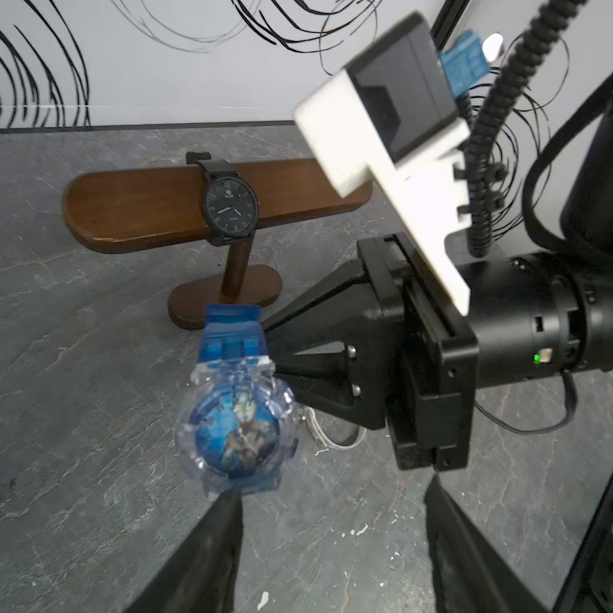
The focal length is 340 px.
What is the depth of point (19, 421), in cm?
26.1
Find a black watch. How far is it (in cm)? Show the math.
Position in the image: (231, 210)
Edge pixels: (215, 159), (239, 239)
Size in pixels = √((239 - 215)² + (239 - 159)²) = 84 px
True size ≈ 5.7 cm
Distance from the camera = focal length × true size / size in pixels = 340 × 5.7 / 84 = 23.1 cm
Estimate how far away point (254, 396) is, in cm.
10.5
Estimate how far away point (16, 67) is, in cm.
37.7
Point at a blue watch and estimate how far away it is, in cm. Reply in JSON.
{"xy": [236, 424], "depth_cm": 10.1}
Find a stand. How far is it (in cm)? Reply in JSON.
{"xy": [141, 212], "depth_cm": 21.5}
